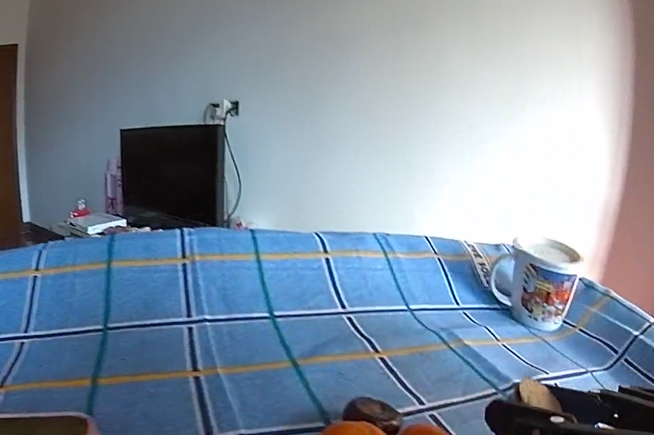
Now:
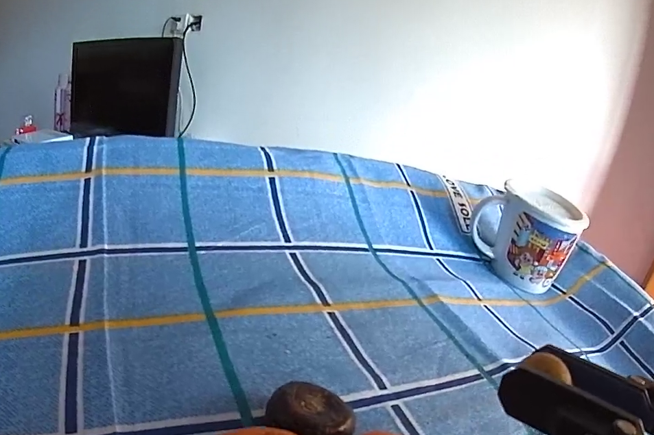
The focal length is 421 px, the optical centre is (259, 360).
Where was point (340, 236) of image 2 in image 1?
[384, 301]
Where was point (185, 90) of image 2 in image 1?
[230, 174]
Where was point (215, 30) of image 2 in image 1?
[253, 115]
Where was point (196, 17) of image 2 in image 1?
[233, 102]
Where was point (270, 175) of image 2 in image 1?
[325, 256]
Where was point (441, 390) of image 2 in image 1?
[465, 404]
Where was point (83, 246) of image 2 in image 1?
[189, 316]
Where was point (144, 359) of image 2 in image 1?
[253, 391]
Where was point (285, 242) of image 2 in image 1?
[342, 308]
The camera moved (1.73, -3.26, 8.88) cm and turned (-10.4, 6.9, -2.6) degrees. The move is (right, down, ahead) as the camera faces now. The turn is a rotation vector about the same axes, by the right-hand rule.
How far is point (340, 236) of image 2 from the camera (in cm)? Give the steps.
Match in image 1: (384, 301)
Lens distortion: small
With the camera's turn undone = (384, 301) rotated by (10.4, -6.9, 2.6) degrees = (339, 228)
Shift in y = 228 − 236 = -8 px, too small to triangulate
Estimated depth ≈ 34.2 cm
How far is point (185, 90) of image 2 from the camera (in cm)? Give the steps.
Match in image 1: (230, 174)
Lens distortion: too large to triangulate
Estimated depth ≈ 136.9 cm
